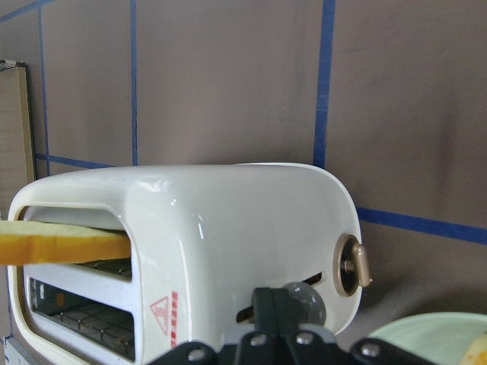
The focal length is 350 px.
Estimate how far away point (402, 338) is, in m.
0.247
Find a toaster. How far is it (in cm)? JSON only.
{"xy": [217, 232], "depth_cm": 15.6}
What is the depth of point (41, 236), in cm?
16.0
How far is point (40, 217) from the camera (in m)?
0.232
